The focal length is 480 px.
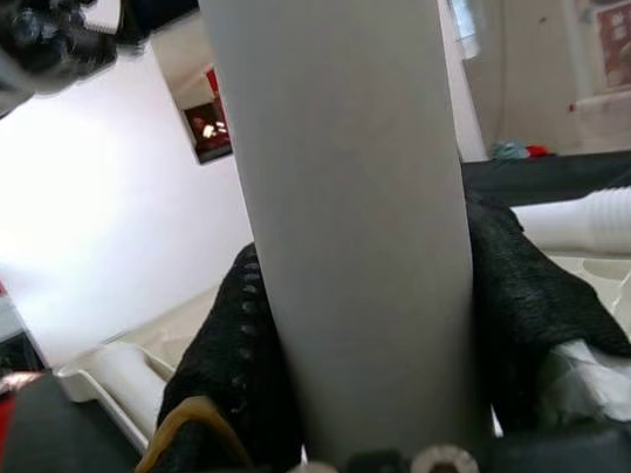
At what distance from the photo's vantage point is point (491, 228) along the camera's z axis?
7.2 cm

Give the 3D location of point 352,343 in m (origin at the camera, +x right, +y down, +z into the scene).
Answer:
(0.005, 0.014, 0.063)

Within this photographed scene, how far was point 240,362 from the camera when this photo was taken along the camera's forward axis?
60 millimetres

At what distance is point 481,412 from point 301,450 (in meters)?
0.028

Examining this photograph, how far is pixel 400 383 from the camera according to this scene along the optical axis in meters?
0.064

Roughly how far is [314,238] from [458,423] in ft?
0.114

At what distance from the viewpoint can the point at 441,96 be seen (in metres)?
0.061

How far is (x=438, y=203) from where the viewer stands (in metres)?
0.061

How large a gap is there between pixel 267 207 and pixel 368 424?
0.033 meters

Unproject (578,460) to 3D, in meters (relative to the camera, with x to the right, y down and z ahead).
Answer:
(0.031, 0.026, 0.055)

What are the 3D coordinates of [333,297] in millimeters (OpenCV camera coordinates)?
(2, 8, 61)

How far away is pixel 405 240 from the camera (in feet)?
0.196

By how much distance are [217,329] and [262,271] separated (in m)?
0.010

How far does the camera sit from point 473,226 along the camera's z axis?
0.243 ft

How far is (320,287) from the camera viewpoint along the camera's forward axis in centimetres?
6.2

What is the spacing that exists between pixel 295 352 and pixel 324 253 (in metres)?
0.016

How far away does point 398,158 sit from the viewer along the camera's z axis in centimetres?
5.8

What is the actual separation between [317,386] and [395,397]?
0.011m
